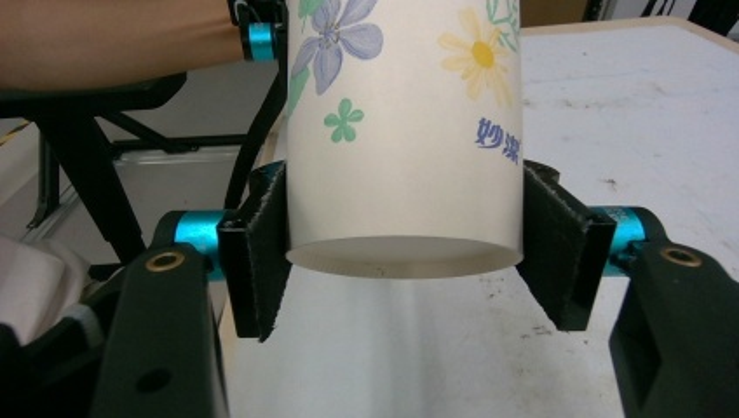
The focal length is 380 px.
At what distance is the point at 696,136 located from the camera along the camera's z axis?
312 mm

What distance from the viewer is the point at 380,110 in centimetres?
6.8

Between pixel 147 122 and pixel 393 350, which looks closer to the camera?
pixel 393 350

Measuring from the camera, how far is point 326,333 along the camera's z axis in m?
0.206

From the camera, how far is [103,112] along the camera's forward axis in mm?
386

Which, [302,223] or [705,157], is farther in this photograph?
[705,157]

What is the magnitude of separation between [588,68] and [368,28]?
1.462ft

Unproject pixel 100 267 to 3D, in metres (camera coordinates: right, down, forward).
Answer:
(-0.381, 0.084, 0.533)

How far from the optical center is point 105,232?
52.0 cm

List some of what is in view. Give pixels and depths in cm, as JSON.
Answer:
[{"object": "cup wall", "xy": [405, 131], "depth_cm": 6.7}]

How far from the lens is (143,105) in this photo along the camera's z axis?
0.375 metres

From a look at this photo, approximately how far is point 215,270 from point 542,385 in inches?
6.66

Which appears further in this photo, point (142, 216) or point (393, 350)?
point (142, 216)

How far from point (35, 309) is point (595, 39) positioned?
68.5cm

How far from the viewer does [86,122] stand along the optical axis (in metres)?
0.415

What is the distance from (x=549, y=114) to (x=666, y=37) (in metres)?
0.261

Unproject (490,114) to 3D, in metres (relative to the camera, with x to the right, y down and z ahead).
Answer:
(0.023, -0.018, 0.070)

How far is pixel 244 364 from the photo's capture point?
0.645 feet
